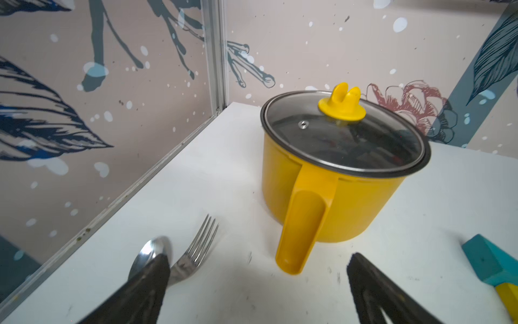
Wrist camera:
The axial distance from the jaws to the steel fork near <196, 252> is 3 inches.
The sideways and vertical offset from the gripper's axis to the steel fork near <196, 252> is 3 inches left and 4 inches down.
